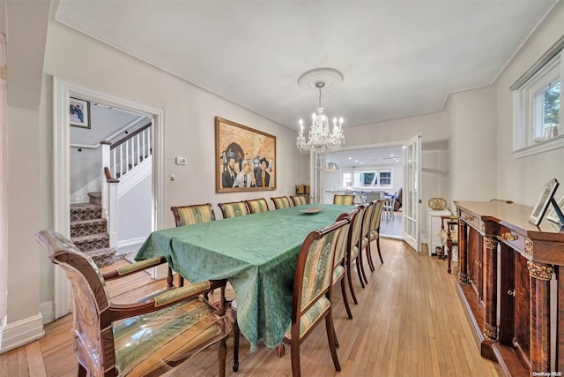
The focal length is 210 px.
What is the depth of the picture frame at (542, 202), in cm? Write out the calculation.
Edges: (555, 178), (533, 224)
Physical size ≈ 25.7 cm
Size in the image = sqrt((555 - 533)^2 + (224 - 178)^2) = 51 px
Distance from the camera = focal length * physical size / size in the image = 210 * 25.7 / 51 = 105.8 cm
